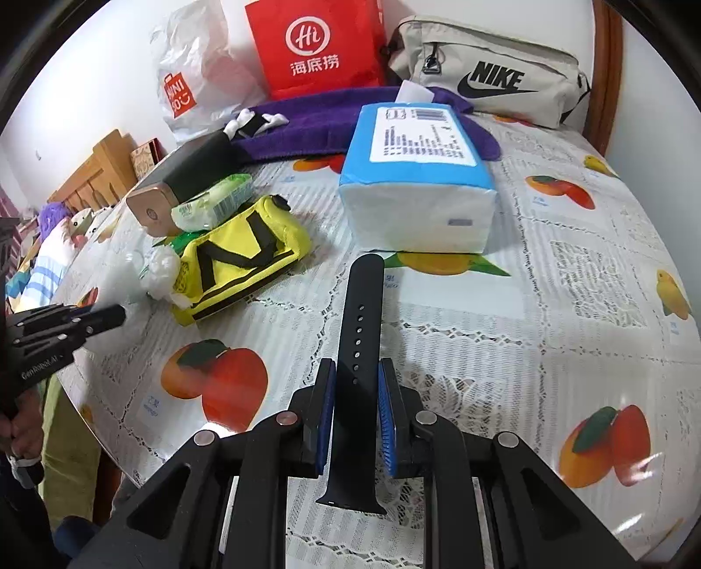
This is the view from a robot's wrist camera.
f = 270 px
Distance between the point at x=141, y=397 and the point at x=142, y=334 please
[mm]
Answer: 55
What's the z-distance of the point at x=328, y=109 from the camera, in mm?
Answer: 376
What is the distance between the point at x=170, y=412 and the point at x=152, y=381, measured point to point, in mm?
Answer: 31
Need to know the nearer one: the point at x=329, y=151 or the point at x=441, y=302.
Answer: point at x=441, y=302
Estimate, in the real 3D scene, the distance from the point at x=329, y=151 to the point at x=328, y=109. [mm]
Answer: 198
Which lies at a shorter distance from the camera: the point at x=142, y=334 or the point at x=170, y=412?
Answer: point at x=170, y=412
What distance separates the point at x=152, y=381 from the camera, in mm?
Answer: 139
